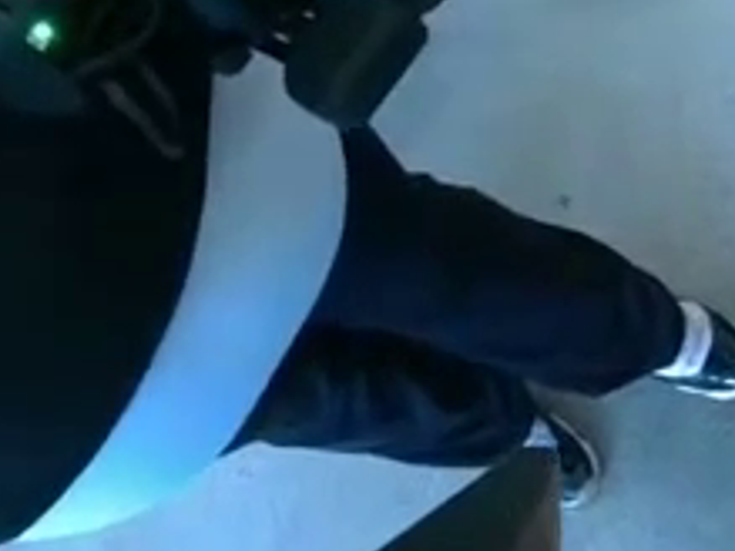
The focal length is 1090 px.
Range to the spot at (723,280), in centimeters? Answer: The camera is 136.1 centimeters from the spot at (723,280).
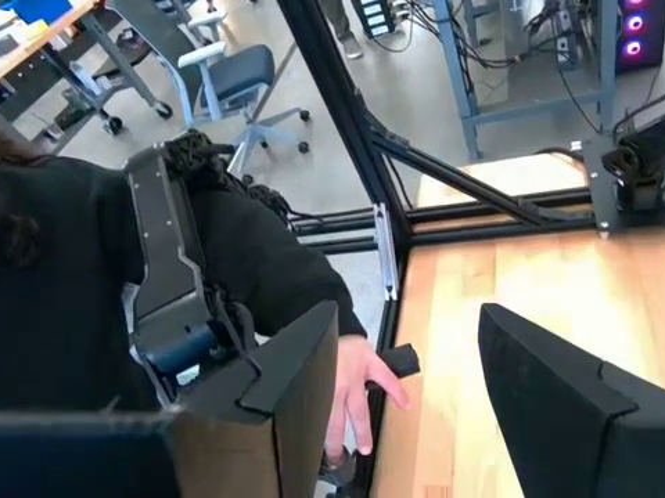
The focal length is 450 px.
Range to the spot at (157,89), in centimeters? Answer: The camera is 428.1 centimeters from the spot at (157,89).
